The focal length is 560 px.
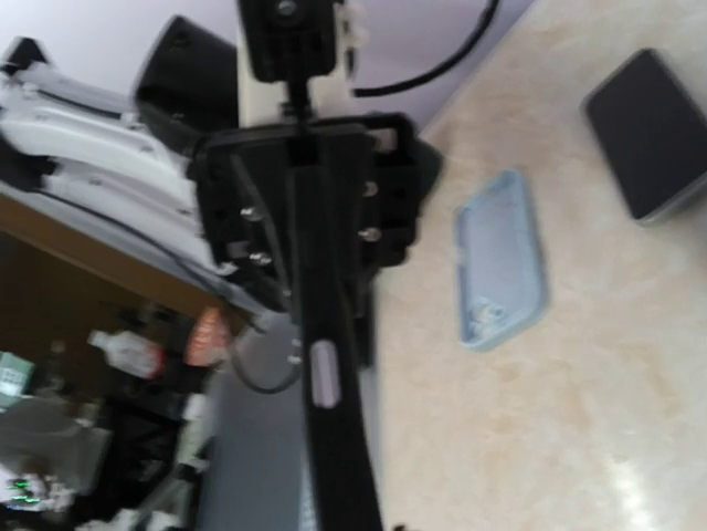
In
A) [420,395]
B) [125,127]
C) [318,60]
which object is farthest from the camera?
[420,395]

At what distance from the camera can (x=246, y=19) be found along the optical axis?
0.633 ft

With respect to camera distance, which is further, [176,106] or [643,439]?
[176,106]

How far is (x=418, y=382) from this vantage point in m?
0.460

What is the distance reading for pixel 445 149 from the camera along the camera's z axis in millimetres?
608

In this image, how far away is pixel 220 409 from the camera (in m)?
0.901

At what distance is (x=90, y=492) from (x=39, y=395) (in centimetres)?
118.7

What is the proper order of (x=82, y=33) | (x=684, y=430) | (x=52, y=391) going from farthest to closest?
(x=52, y=391) > (x=82, y=33) > (x=684, y=430)

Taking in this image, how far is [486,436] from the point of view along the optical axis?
14.13 inches

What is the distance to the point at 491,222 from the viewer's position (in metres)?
0.460

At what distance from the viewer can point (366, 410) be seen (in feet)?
1.677

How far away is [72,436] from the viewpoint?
8.041ft

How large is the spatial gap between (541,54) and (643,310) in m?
0.317

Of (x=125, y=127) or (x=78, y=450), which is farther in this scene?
(x=78, y=450)

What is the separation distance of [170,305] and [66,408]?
1.636 m

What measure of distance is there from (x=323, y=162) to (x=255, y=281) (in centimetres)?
35.2

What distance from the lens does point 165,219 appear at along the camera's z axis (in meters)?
0.511

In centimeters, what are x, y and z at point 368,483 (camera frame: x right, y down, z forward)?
(0.4, 3.8, 9.4)

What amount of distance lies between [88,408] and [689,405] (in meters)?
3.295

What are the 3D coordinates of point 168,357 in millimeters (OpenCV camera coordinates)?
(-344, 176, 1046)

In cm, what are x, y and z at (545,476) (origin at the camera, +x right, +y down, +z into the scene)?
(11.3, 12.0, 30.1)

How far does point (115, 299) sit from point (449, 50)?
232.29 inches

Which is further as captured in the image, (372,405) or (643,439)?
(372,405)
